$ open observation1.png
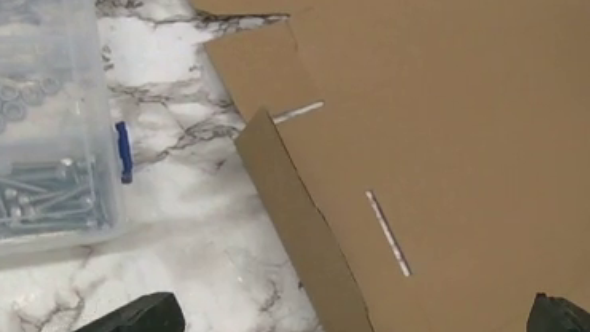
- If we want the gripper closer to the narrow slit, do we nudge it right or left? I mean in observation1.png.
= right
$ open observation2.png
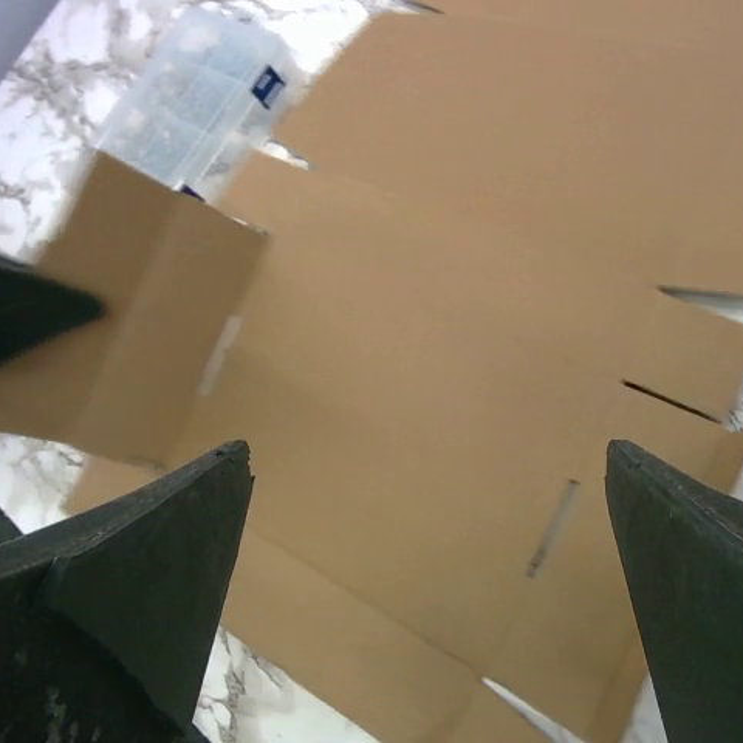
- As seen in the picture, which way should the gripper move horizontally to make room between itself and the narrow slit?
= left
